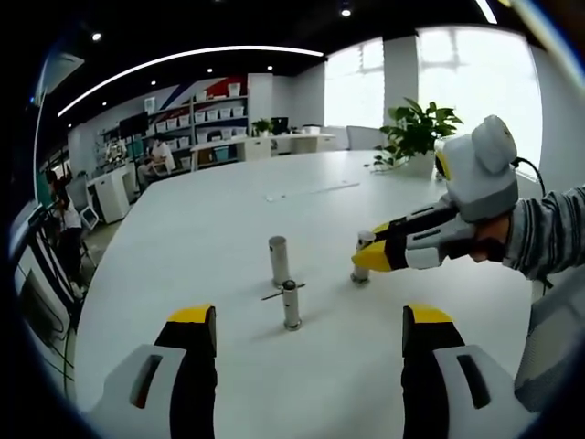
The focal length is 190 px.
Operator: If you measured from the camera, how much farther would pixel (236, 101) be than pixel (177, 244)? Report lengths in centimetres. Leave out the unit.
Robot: 367.6
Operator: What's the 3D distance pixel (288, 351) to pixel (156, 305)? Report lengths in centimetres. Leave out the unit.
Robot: 18.1
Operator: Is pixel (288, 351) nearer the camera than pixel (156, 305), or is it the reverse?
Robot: pixel (288, 351)
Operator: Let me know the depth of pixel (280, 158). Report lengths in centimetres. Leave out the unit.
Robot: 98.7
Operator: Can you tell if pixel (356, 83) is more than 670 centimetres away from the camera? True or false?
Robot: false
